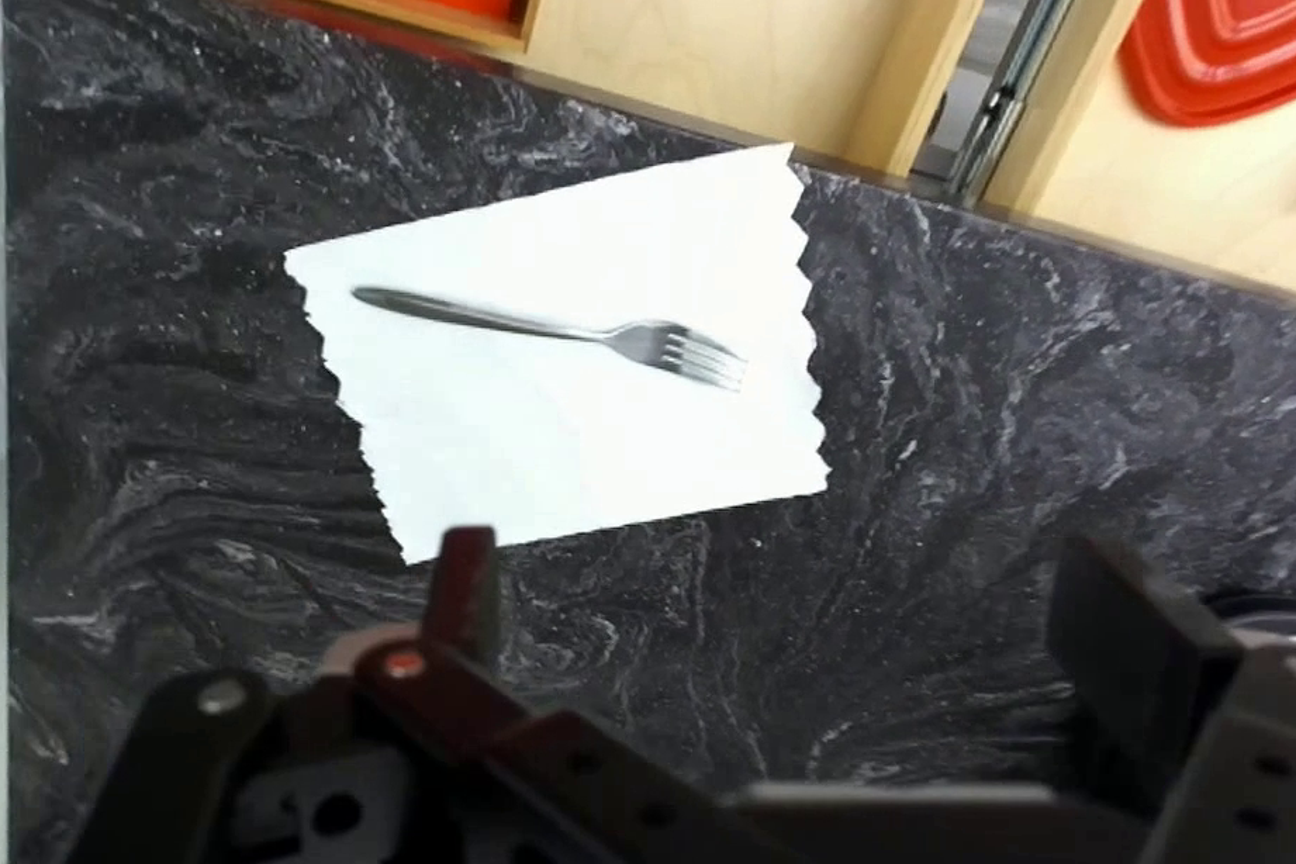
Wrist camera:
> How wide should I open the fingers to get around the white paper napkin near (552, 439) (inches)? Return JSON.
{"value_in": 9.6}
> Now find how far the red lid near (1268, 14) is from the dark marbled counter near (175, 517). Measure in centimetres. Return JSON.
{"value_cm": 68.1}
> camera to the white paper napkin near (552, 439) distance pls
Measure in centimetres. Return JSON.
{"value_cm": 55.7}
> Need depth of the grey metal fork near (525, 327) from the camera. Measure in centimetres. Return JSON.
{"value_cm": 52.1}
